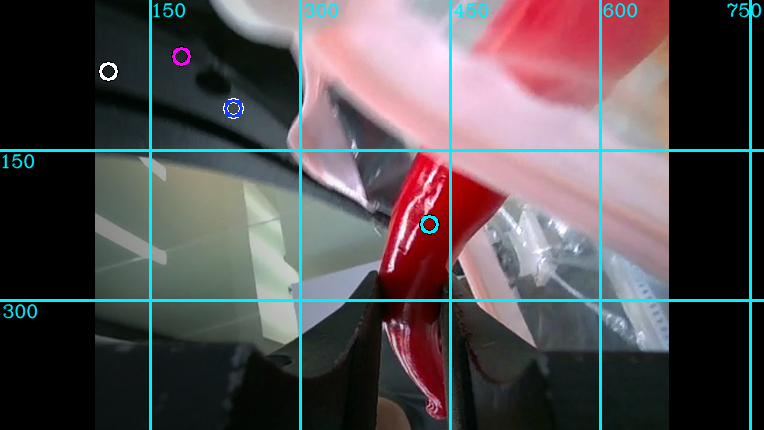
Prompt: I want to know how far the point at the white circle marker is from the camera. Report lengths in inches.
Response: 5.1 in

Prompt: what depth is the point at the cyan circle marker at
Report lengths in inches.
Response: 5.0 in

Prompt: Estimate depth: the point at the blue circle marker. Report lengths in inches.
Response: 5.5 in

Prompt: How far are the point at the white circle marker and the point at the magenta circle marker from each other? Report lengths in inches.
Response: 0.8 in

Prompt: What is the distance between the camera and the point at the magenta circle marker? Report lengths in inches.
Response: 4.9 in

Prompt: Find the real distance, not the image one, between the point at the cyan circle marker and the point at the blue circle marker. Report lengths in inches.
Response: 2.7 in

